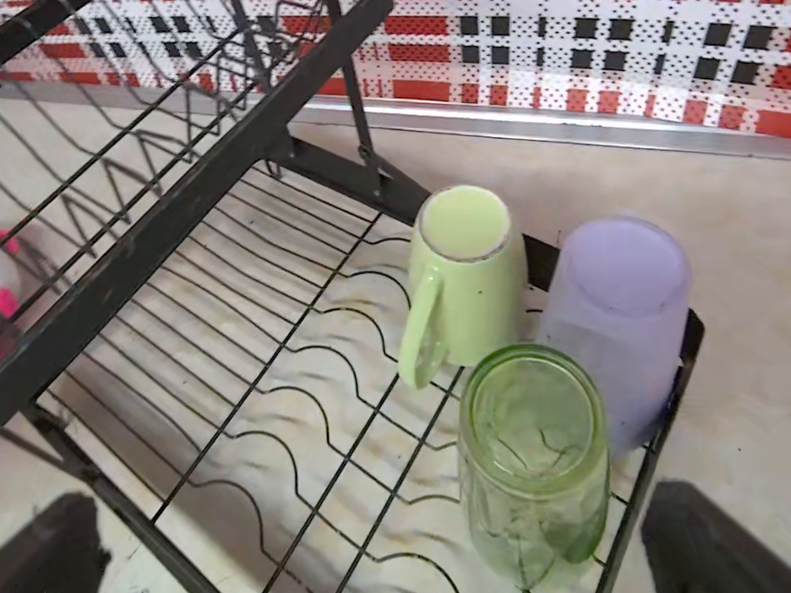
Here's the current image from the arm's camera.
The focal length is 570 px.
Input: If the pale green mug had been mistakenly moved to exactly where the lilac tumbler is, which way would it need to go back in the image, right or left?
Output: left
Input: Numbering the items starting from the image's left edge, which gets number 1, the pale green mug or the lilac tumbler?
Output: the pale green mug
